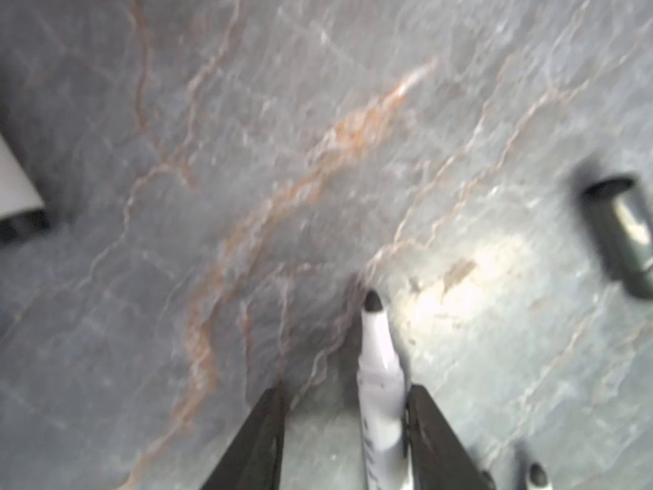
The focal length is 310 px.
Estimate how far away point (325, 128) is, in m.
0.084
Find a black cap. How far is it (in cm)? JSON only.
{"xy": [21, 226], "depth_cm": 7.4}
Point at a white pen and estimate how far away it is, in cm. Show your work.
Location: (380, 374)
Edge pixels: (359, 403), (405, 399)
Size in the image = sqrt((405 - 359)^2 + (403 - 399)^2) = 46 px
Real size: about 1.3 cm
Distance = focal length * real size / size in the image = 310 * 1.3 / 46 = 8.8 cm
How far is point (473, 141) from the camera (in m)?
0.088
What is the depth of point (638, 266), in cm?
9.1
